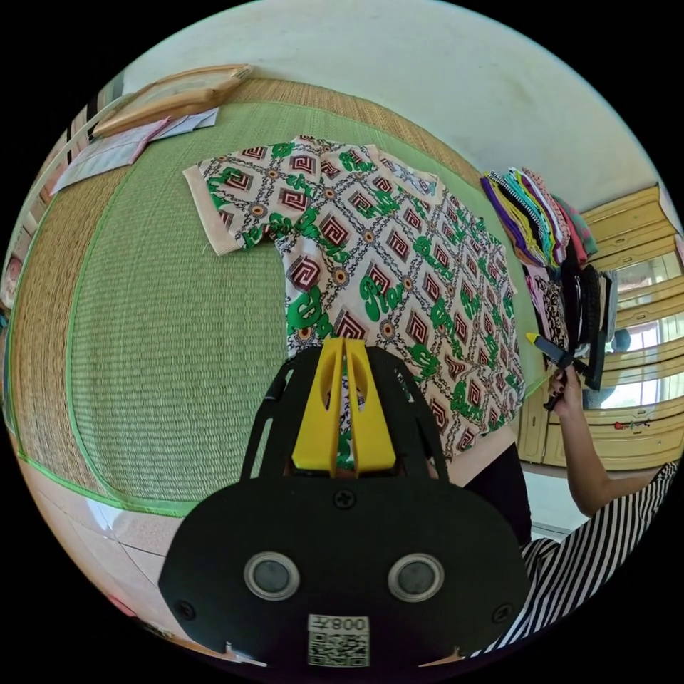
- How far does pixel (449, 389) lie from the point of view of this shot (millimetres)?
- Roughly 350 millimetres.
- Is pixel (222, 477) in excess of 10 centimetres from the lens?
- Yep
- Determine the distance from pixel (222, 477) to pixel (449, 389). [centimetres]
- The distance is about 39.6 centimetres.
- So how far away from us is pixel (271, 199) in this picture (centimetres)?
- Pixel (271, 199) sits about 25.7 centimetres away.
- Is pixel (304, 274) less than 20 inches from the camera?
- Yep
